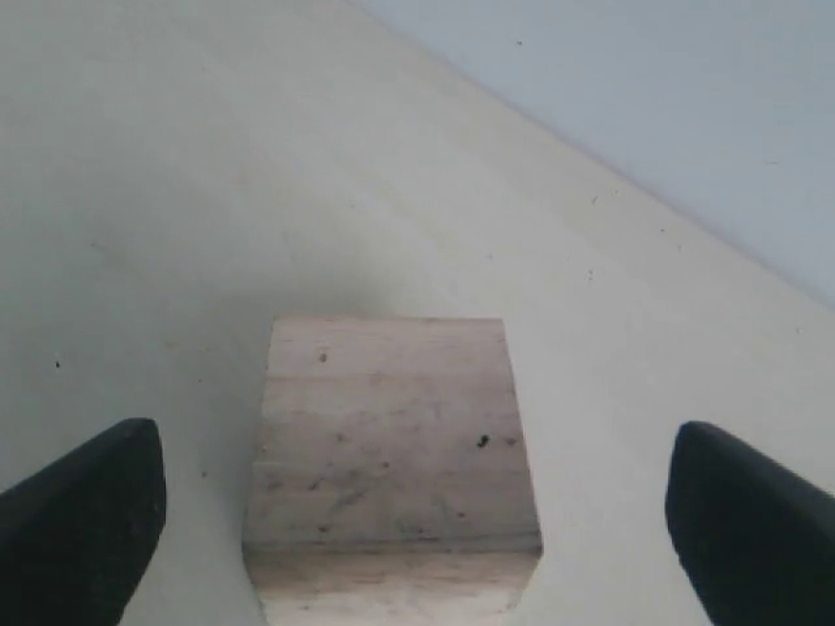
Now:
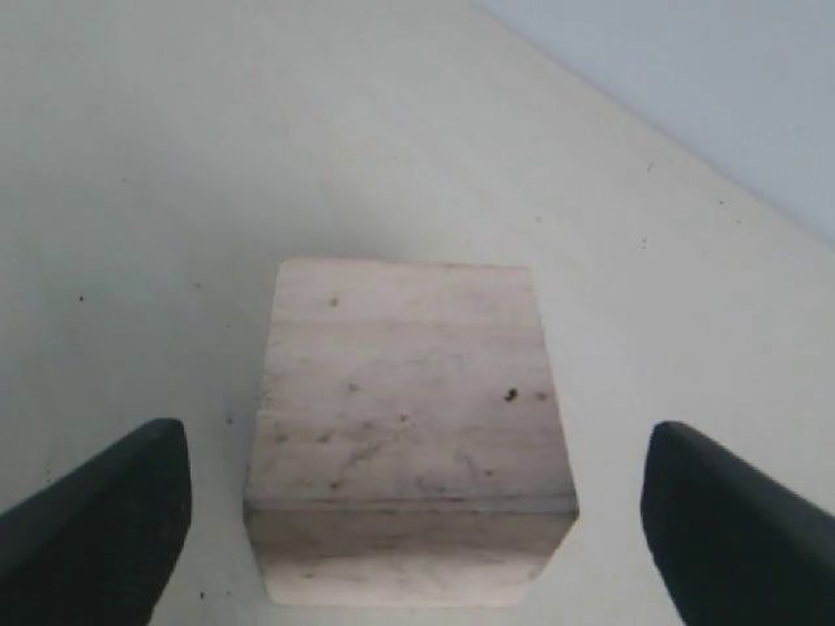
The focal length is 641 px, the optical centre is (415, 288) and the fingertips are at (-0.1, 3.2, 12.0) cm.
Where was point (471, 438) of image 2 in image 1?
[446, 483]
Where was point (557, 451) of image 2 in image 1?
[524, 493]
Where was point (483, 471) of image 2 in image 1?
[456, 513]
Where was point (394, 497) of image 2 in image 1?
[377, 538]
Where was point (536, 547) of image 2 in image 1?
[508, 580]
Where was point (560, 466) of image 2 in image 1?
[526, 506]
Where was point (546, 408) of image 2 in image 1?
[514, 453]
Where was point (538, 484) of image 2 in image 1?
[506, 524]
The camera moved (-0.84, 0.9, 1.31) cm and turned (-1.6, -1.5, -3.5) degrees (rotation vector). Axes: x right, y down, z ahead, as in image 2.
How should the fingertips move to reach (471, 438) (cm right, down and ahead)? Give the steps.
Match in image 1: (446, 483)
Lens distortion: small
Without the rotation = (446, 483) rotated by (1.6, 1.5, 3.5) degrees = (451, 466)
Parallax in y = 466 - 438 = 28 px
Pixels from centre = 466 - 288 = 178 px
Depth = (focal length · move down - pixels from centre · move ahead) / parallax = (641 · 0.9 - 178 · 1.31) / 28 = (576.9 - 233.18) / 28 = 343.72 / 28 = 12.3 cm
Right of the camera = (x - centre x) · depth / focal length = (471 - 415) · 12.3 / 641 = 1.1 cm
Down from the camera = (y - centre y) · depth / focal length = (438 - 288) · 12.3 / 641 = 2.9 cm
Offset = (right, down, depth) - fingertips = (1.1, 2.9, 12.3) - (-0.1, 3.2, 12.0) = (1.2, -0.3, 0.3) cm
Between the fingers? yes
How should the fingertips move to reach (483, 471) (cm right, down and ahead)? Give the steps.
Match in image 1: (456, 513)
Lens distortion: small
Without the rotation = (456, 513) rotated by (1.6, 1.5, 3.5) degrees = (459, 496)
Parallax in y = 496 - 471 = 25 px
Pixels from centre = 496 - 288 = 208 px
Depth = (focal length · move down - pixels from centre · move ahead) / parallax = (641 · 0.9 - 208 · 1.31) / 25 = (576.9 - 272.48) / 25 = 304.42 / 25 = 12.2 cm
Right of the camera = (x - centre x) · depth / focal length = (483 - 415) · 12.2 / 641 = 1.3 cm
Down from the camera = (y - centre y) · depth / focal length = (471 - 288) · 12.2 / 641 = 3.5 cm
Offset = (right, down, depth) - fingertips = (1.3, 3.5, 12.2) - (-0.1, 3.2, 12.0) = (1.4, 0.3, 0.2) cm
Between the fingers? yes
